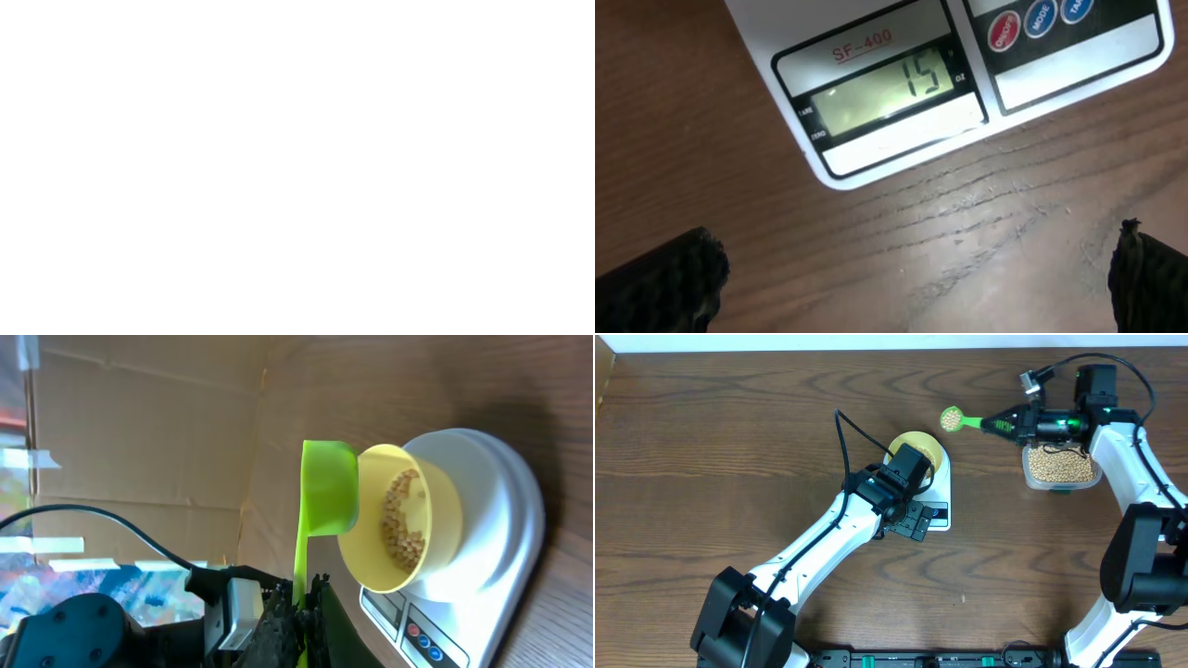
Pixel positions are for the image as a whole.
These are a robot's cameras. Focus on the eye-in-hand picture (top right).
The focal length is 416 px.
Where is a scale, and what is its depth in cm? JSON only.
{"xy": [915, 124], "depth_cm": 16.2}
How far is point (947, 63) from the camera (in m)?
0.156
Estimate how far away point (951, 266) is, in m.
0.195
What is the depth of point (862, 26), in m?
0.149
